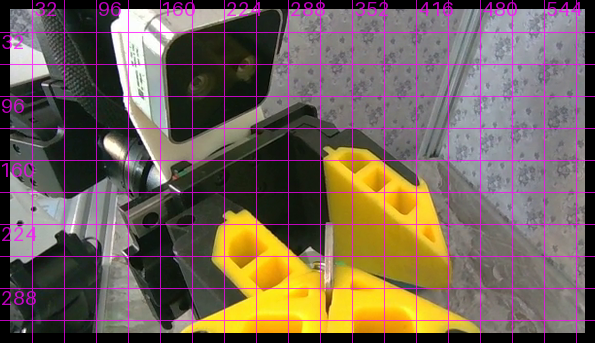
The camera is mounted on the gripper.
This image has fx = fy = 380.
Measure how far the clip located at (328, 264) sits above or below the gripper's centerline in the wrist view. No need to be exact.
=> The clip located at (328, 264) is 1 cm up.
